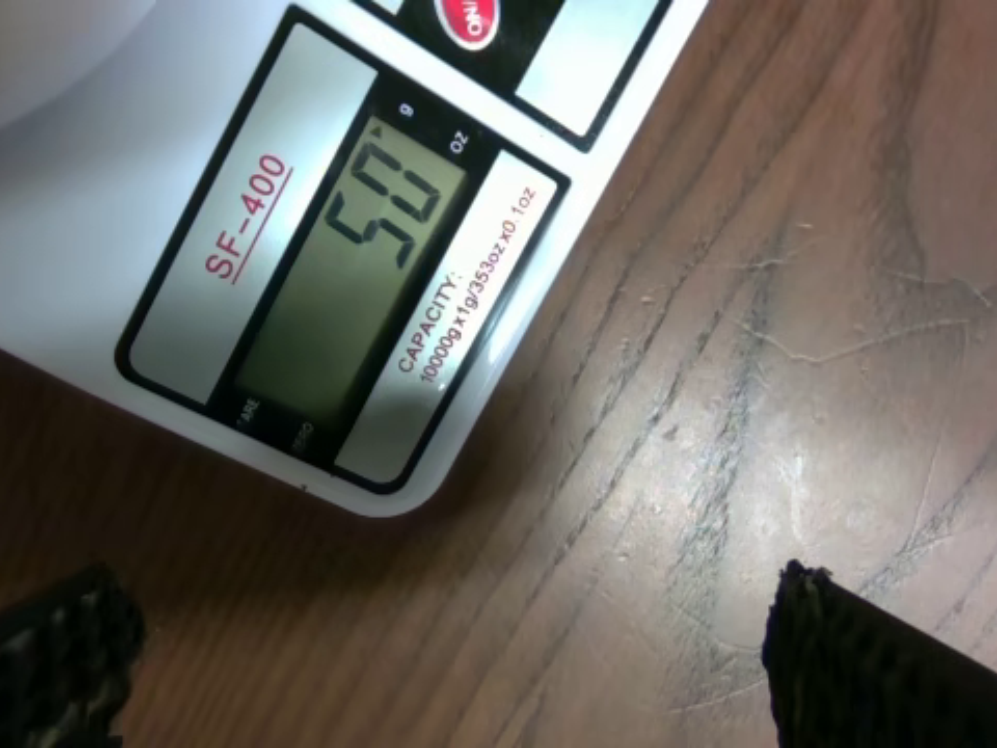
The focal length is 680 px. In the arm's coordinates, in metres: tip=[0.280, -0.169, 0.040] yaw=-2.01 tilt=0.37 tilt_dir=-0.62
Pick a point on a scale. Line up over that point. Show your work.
Scale: pixel (258, 237)
Going straight down, the gripper lands at: (437, 508)
Offset right in the image ≈ -0.033 m
Offset up in the image ≈ 0.055 m
Image right, in the arm's axes = (cos(yaw), sin(yaw)) = (cos(-2.01), sin(-2.01)) = (-0.425, -0.905)
Image up, in the arm's axes = (-sin(yaw), cos(yaw)) = (0.905, -0.425)
Move = offset right × image right + offset up × image up = -0.033 × (-0.425, -0.905) + 0.055 × (0.905, -0.425) = (0.064, 0.006) m
Target = tip + move = (0.280, -0.169) + (0.064, 0.006) = (0.344, -0.163) m
Distance to move = √(0.064² + 0.006²) = 0.064 m
Already lined up (within 0.02 m)? 0.064 ≥ 0.02, so no
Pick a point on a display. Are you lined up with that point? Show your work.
Display: pixel (393, 194)
Going straight down, the gripper lands at: (437, 508)
Offset right in the image ≈ -0.010 m
Offset up in the image ≈ 0.064 m
Image right, in the arm's axes = (cos(yaw), sin(yaw)) = (cos(-2.01), sin(-2.01)) = (-0.425, -0.905)
Image up, in the arm's axes = (-sin(yaw), cos(yaw)) = (0.905, -0.425)
Move = offset right × image right + offset up × image up = -0.010 × (-0.425, -0.905) + 0.064 × (0.905, -0.425) = (0.062, -0.018) m
Target = tip + move = (0.280, -0.169) + (0.062, -0.018) = (0.342, -0.187) m
Distance to move = √(0.062² + (-0.018)²) = 0.065 m
Lined up (within 0.02 m)? 0.065 ≥ 0.02, so no
